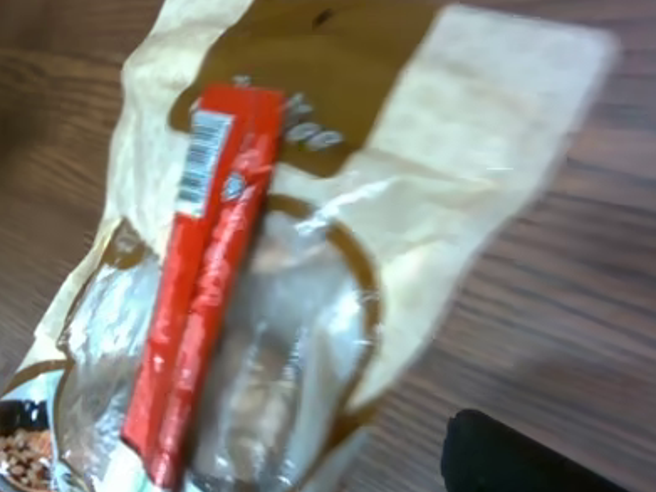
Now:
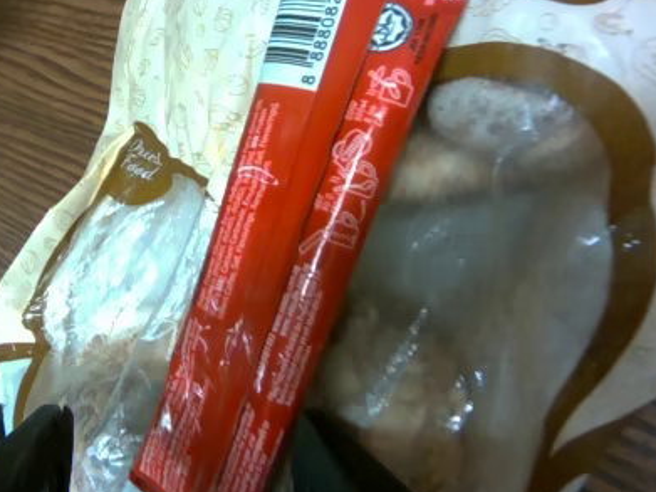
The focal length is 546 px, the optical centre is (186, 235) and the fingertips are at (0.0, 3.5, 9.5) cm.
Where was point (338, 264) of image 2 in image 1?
[212, 313]
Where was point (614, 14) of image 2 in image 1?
[335, 184]
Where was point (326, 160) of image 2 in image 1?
[202, 258]
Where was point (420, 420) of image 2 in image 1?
[261, 397]
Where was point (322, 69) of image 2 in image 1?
[204, 205]
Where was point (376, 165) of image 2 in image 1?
[228, 260]
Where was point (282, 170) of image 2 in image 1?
[184, 261]
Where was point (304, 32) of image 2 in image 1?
[195, 183]
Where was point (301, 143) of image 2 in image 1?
[192, 247]
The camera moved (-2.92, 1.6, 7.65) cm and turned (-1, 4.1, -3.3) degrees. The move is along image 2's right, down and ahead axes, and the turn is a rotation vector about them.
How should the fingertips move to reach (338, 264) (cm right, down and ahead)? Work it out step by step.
Same point in image 1: (212, 313)
Lens distortion: small
Corrected for the turn = (212, 313) rotated by (1, -4.1, 3.3) degrees = (169, 303)
Shift in x = 169 - 338 = -169 px
Pixels from centre = 169 - 186 = -17 px
Depth = (focal length · move right - pixels from centre · move ahead) / shift = (546 · (-2.92) - (-17) · 7.65) / (-169) = (-1594.32 - (-130.05)) / (-169) = -1464.27 / (-169) = 8.7 cm
Right of the camera = (x - centre x) · depth / focal length = (338 - 186) · 8.7 / 546 = 2.4 cm
Down from the camera = (y - centre y) · depth / focal length = (264 - 235) · 8.7 / 546 = 0.5 cm
Offset = (right, down, depth) - fingertips = (2.4, 0.5, 8.7) - (0.0, 3.5, 9.5) = (2.4, -3.0, -0.8) cm
Would closing now pinch that exact spot? no
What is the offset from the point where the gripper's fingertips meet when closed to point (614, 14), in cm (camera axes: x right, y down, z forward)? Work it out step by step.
Same point in image 1: (335, 184)
Lens distortion: small
Corrected for the turn = (335, 184) rotated by (1, -4.1, 3.3) degrees = (297, 183)
Shift in x = 297 - 614 = -317 px
Pixels from centre = 297 - 186 = 111 px
Depth = (focal length · move right - pixels from centre · move ahead) / shift = (546 · (-2.92) - 111 · 7.65) / (-317) = (-1594.32 - 849.15) / (-317) = -2443.47 / (-317) = 7.7 cm
Right of the camera = (x - centre x) · depth / focal length = (614 - 186) · 7.7 / 546 = 6.0 cm
Down from the camera = (y - centre y) · depth / focal length = (14 - 235) · 7.7 / 546 = -3.1 cm
Offset = (right, down, depth) - fingertips = (6.0, -3.1, 7.7) - (0.0, 3.5, 9.5) = (6.0, -6.6, -1.8) cm
Would closing now pinch that exact spot? no
